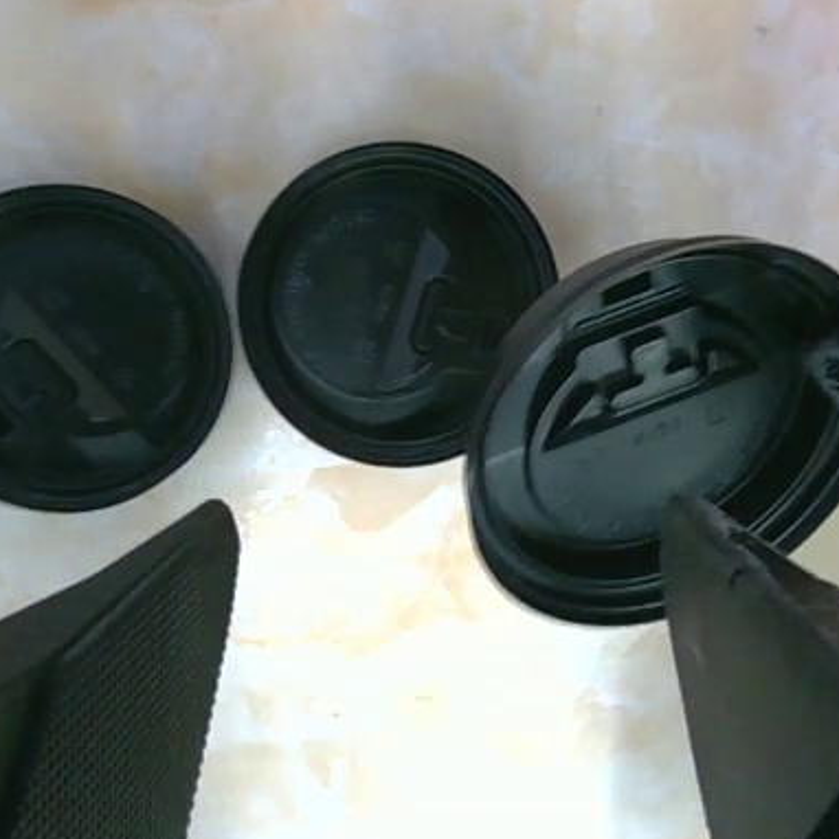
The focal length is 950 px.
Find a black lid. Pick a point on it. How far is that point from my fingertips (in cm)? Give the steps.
Where the fingertips would meet: at (448, 521), depth ≈ 14.9 cm
Black lid: at (60, 332), depth ≈ 27.8 cm
Forward = object depth - fingertip depth = 27.8 - 14.9 = 12.9 cm
Right of the fingertips ≈ -11.4 cm
Down from the fingertips ≈ -3.8 cm
Total distance = sqrt(forward^2 + right^2 + down^2) = sqrt(12.9^2 + (-11.4)^2 + (-3.8)^2) = 17.6 cm
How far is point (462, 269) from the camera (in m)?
0.28
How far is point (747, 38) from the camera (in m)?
0.32
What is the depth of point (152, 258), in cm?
27.6
